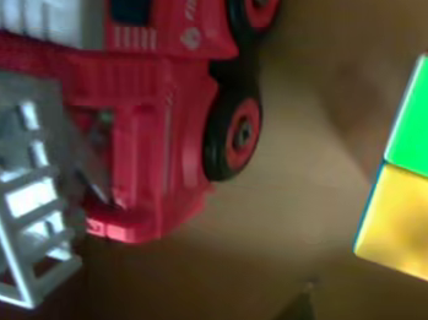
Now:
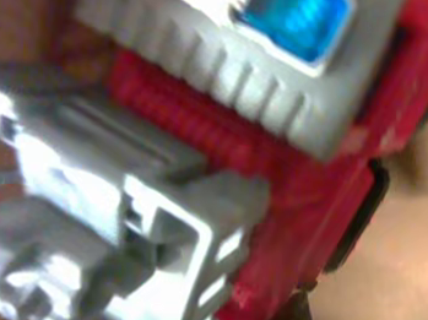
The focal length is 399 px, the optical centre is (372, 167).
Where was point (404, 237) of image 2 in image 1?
[295, 144]
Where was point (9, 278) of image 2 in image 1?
out of view
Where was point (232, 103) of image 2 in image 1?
[1, 25]
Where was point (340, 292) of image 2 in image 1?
[261, 207]
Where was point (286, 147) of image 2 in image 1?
[62, 52]
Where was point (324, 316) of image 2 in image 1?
[256, 232]
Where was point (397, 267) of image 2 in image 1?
[300, 172]
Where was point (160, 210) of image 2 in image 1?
out of view
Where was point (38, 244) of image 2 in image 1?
out of view
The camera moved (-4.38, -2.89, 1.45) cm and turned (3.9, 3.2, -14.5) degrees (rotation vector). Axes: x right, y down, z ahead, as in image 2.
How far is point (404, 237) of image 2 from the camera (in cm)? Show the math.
In image 1: (295, 144)
Lens distortion: small
Corrected for the turn = (295, 144) rotated by (-3.9, -3.2, 14.5) degrees = (277, 149)
Shift in x = 277 - 404 = -127 px
Pixels from centre = 277 - 372 = -95 px
Depth = (focal length · move right - pixels from centre · move ahead) / shift = (399 · (-4.38) - (-95) · 1.45) / (-127) = (-1747.62 - (-137.75)) / (-127) = -1609.87 / (-127) = 12.7 cm
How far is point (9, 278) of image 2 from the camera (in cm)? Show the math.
In image 1: out of view, so can't triangulate
Estimated depth ≈ 4.6 cm
